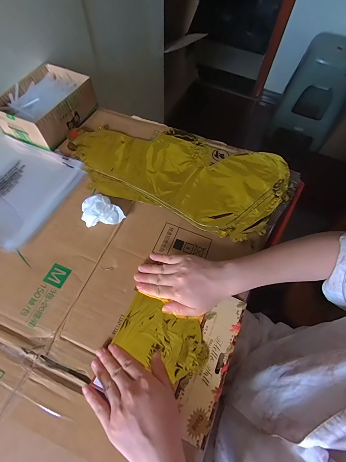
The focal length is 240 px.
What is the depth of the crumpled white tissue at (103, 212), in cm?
42.6
